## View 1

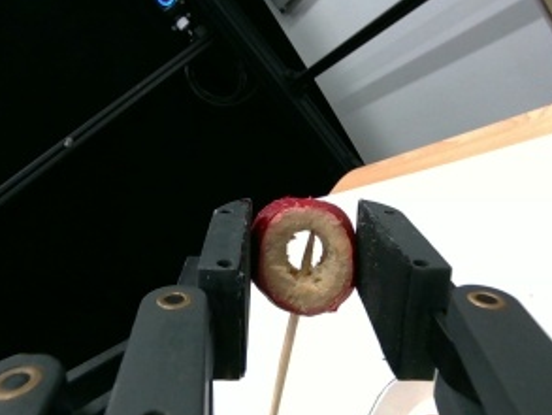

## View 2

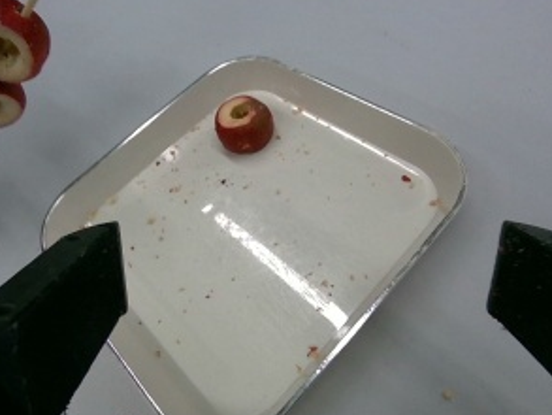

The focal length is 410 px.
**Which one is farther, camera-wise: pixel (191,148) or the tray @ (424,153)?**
pixel (191,148)

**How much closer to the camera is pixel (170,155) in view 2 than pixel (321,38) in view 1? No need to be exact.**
136 cm

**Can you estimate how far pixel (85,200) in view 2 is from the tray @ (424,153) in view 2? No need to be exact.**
16 cm

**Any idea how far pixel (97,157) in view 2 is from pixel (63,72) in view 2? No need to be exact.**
11 cm

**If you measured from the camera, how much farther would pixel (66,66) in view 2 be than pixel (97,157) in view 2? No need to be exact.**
6 cm

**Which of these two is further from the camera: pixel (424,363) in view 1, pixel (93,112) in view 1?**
pixel (93,112) in view 1

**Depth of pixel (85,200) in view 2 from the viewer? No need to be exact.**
21 cm

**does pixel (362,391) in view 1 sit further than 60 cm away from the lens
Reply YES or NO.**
NO

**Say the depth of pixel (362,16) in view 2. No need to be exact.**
26 cm

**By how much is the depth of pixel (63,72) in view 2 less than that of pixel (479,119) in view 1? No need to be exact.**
117 cm

